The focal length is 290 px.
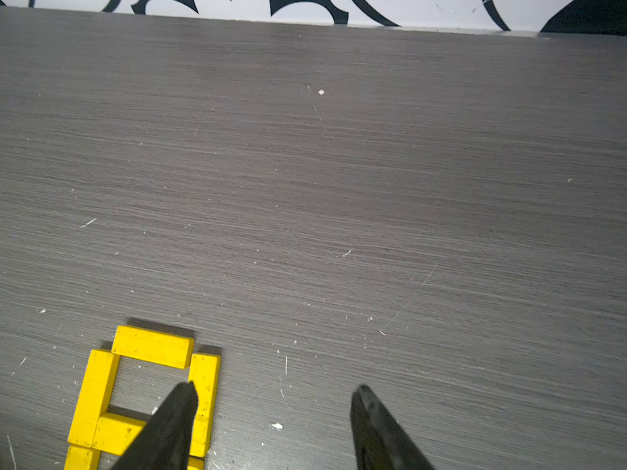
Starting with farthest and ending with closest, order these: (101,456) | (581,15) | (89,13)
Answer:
(89,13) → (581,15) → (101,456)

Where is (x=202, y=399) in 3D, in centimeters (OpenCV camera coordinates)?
(-11.9, 16.3, 29.6)

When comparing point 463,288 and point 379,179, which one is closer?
point 463,288

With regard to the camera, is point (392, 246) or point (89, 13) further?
point (89, 13)

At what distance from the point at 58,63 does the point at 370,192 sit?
549mm

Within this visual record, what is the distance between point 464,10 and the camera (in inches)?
16.43

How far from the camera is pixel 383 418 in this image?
0.078 m

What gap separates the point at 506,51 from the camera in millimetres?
406

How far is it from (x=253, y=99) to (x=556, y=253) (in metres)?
0.405

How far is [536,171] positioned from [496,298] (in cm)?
15.1

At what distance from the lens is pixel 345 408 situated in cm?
30.4

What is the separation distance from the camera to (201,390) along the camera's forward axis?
11.71 inches

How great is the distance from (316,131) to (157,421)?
0.362 meters

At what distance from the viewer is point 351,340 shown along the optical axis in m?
0.319

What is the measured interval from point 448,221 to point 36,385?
0.527 m

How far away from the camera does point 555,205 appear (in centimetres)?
35.2

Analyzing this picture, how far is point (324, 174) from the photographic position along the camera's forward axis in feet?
1.210

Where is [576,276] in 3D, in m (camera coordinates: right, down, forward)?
(0.273, 0.040, 0.332)

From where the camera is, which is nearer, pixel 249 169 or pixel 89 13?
pixel 249 169

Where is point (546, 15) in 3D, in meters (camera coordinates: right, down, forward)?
(0.303, -0.270, 0.410)

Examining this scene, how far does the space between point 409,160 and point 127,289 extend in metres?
0.385

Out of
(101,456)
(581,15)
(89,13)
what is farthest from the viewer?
(89,13)

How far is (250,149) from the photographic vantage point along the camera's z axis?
0.382 m
